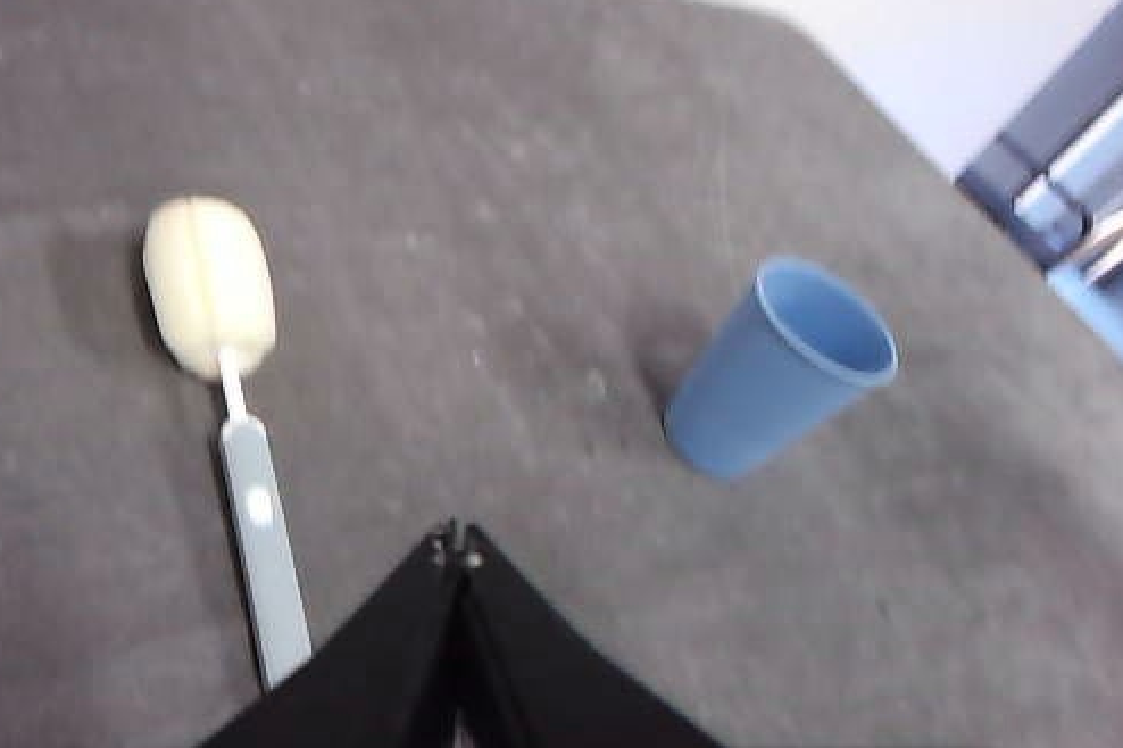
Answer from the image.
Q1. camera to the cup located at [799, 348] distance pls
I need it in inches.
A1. 19.0 inches

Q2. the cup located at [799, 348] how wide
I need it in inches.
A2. 2.6 inches

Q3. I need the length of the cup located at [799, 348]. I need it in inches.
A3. 4.8 inches

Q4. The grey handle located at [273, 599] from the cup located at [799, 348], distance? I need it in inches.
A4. 10.4 inches

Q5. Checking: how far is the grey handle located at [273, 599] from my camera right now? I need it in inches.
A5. 15.2 inches

